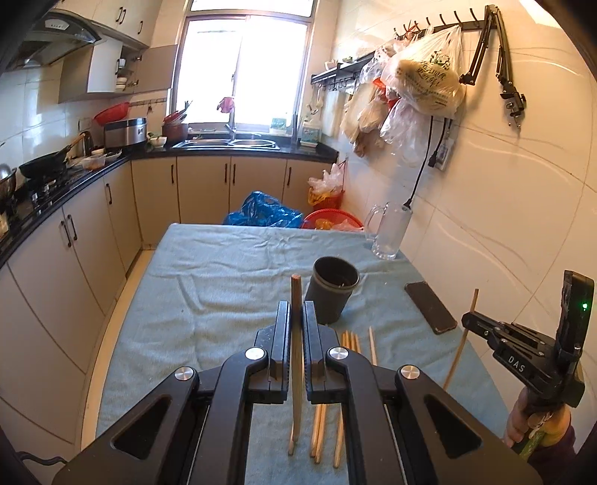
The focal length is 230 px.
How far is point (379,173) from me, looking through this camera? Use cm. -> Roughly 100.6 cm from the viewpoint.
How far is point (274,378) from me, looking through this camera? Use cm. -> Roughly 7.1 cm from the viewpoint.
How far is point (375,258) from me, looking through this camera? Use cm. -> Roughly 62.9 cm from the viewpoint.
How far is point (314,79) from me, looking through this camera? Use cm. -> Roughly 149.1 cm from the viewpoint.
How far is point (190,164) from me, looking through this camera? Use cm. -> Roughly 130.8 cm from the viewpoint.
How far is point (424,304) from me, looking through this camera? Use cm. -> Roughly 47.7 cm from the viewpoint.
